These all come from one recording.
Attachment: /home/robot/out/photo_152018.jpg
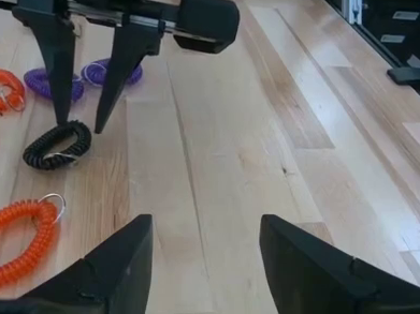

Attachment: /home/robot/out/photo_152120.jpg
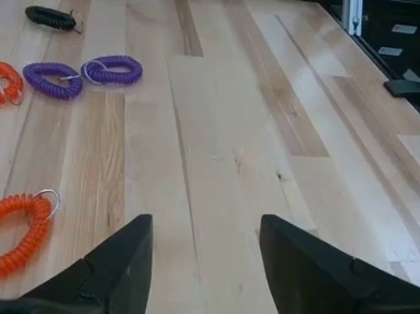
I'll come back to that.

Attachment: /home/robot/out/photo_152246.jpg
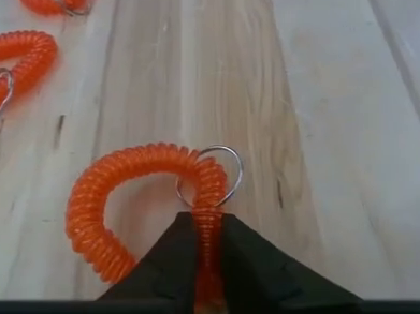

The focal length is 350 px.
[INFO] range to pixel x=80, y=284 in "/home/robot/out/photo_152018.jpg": 6.0 cm
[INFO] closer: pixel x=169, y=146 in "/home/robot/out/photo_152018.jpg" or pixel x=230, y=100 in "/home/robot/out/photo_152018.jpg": pixel x=169, y=146 in "/home/robot/out/photo_152018.jpg"
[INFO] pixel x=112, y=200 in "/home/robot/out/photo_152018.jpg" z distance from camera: 23.7 cm
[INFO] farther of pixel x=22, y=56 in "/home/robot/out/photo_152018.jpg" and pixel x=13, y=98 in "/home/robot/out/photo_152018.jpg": pixel x=22, y=56 in "/home/robot/out/photo_152018.jpg"
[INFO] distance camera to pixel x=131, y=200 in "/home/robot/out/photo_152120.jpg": 24.1 cm
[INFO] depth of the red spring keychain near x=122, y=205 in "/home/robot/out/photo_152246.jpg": 9.8 cm
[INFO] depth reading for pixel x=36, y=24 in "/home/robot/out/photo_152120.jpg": 38.5 cm
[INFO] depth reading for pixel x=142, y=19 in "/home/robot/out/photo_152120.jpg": 44.6 cm
